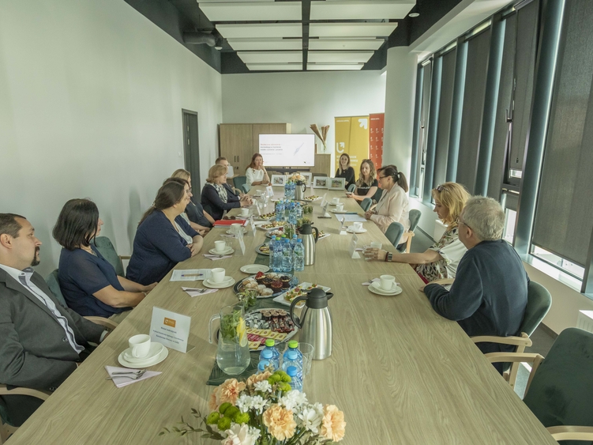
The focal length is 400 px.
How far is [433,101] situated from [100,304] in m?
7.04

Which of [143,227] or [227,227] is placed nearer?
[143,227]

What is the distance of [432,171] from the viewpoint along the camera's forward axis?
771 cm

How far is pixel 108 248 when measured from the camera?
308 cm

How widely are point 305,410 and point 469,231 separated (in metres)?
1.64

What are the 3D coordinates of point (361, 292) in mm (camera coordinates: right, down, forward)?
(360, 391, 2300)

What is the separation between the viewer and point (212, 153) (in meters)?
9.77

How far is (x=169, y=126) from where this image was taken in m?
6.70

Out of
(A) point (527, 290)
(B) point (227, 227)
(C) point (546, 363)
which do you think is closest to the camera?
(C) point (546, 363)

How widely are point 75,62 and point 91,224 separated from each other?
96.8 inches

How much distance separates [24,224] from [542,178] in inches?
166

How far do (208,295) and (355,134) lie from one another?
889 cm

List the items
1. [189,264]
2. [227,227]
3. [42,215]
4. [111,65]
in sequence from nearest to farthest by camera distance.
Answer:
[189,264]
[42,215]
[227,227]
[111,65]

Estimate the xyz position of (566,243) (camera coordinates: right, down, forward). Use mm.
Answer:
(2313, 183, 3601)

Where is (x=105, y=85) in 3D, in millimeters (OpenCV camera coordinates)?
(-2189, -1562, 4526)

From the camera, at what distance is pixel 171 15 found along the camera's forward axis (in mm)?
6816

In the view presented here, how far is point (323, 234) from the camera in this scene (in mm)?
3653

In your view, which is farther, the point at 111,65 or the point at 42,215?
the point at 111,65

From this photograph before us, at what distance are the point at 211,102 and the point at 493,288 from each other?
8770mm

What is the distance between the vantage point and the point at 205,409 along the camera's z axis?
49.6 inches

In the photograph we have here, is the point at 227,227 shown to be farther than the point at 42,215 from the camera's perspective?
Yes

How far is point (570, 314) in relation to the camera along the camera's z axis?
130 inches

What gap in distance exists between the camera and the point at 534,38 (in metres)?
4.11
